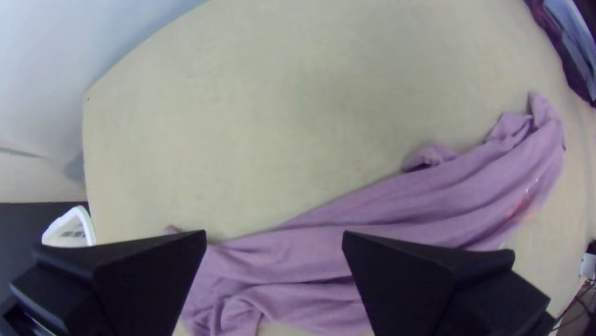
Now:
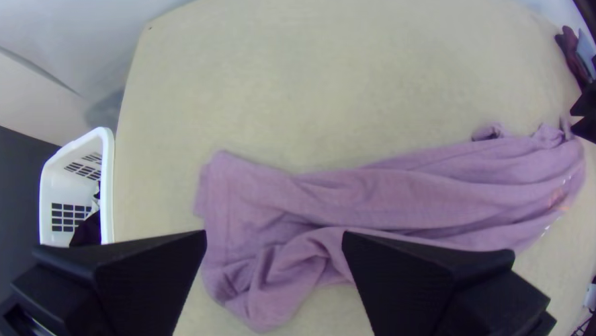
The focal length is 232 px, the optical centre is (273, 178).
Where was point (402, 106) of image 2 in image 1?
[311, 159]
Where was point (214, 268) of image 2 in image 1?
[188, 317]
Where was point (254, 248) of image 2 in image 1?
[212, 300]
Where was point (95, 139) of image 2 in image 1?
[75, 218]
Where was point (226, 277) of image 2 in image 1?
[198, 323]
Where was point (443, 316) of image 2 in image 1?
on the gripper
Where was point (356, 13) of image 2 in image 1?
[260, 49]
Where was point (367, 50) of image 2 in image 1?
[272, 99]
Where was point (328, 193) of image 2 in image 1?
[252, 256]
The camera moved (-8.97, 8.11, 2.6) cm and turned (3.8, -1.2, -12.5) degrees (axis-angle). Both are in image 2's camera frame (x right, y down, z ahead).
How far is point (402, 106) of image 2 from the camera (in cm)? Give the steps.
Same point in image 1: (311, 159)
Lens distortion: too large to triangulate
Depth ≈ 20.9 cm
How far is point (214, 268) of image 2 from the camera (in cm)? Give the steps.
Same point in image 1: (188, 317)
Lens distortion: too large to triangulate
Depth ≈ 22.8 cm
